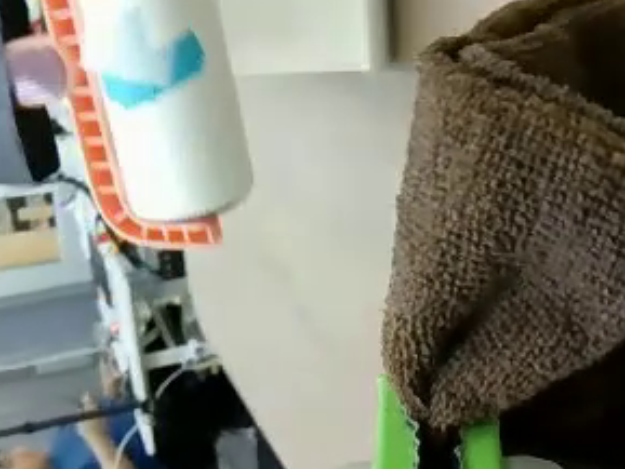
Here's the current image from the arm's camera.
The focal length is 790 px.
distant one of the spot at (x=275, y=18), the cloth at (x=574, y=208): the spot at (x=275, y=18)
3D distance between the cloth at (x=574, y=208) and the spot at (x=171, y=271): 2.001 metres
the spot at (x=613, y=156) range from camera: 0.115 metres
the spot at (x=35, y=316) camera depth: 5.400 metres
